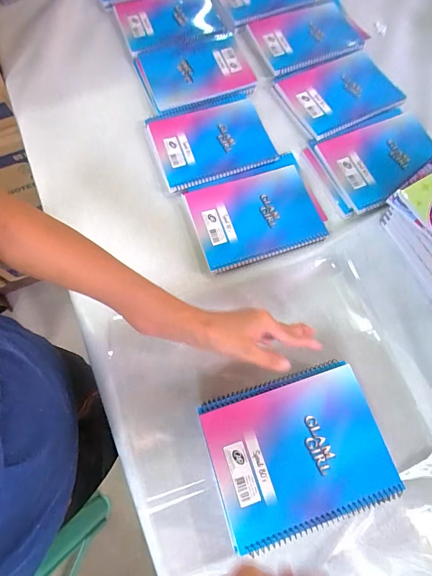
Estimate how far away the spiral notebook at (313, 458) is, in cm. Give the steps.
Edges: (218, 492), (379, 428)
Actual span ≈ 20.1 cm
Span in pixels = √((379 − 218)² + (492 − 428)²) = 173 px
Focal length ≈ 330 px
Depth = focal length × actual span ÷ span in pixels = 330 × 20.1 ÷ 173 = 38.3 cm
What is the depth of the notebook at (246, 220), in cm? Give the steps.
Edges: (198, 243), (314, 199)
Actual span ≈ 20.6 cm
Span in pixels = √((314 − 198)² + (243 − 199)²) = 124 px
Depth = focal length × actual span ÷ span in pixels = 330 × 20.6 ÷ 124 = 54.8 cm
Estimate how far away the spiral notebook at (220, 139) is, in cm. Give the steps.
Edges: (155, 158), (262, 123)
Actual span ≈ 20.4 cm
Span in pixels = √((262 − 155)² + (158 − 123)²) = 113 px
Depth = focal length × actual span ÷ span in pixels = 330 × 20.4 ÷ 113 = 59.6 cm
